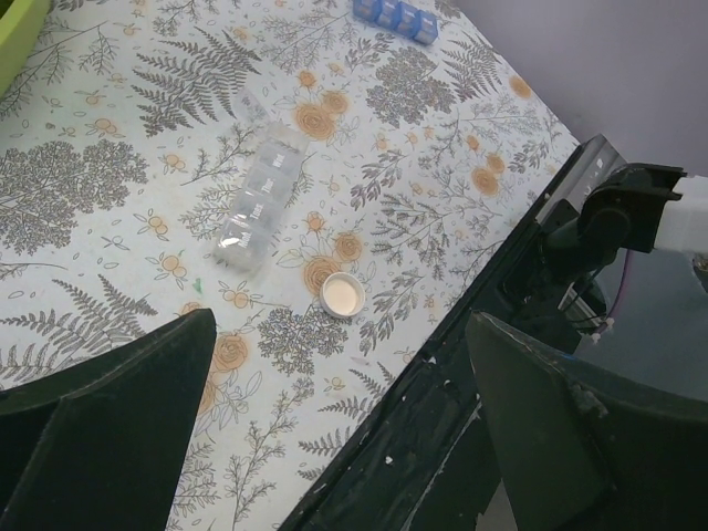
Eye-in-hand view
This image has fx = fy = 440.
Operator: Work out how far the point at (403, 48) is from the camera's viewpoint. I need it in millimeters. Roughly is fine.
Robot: approximately 553 mm
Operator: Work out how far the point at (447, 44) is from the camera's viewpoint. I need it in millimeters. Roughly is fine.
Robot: approximately 596 mm
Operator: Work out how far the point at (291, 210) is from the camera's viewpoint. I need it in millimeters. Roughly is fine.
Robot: approximately 396 mm
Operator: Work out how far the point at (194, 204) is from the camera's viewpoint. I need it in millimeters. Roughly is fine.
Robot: approximately 359 mm
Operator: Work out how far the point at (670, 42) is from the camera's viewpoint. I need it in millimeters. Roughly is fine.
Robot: approximately 556 mm
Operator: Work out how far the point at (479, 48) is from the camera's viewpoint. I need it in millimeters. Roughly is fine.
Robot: approximately 629 mm
